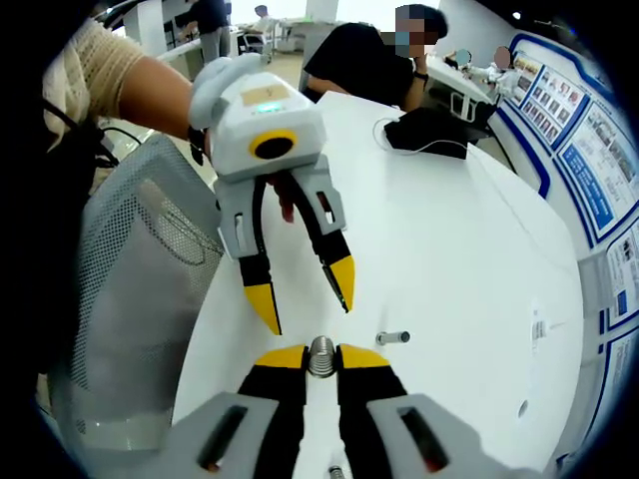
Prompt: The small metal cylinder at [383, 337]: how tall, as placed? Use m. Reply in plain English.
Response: It's 0.059 m tall.

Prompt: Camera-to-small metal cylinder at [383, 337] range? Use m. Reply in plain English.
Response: 0.212 m.

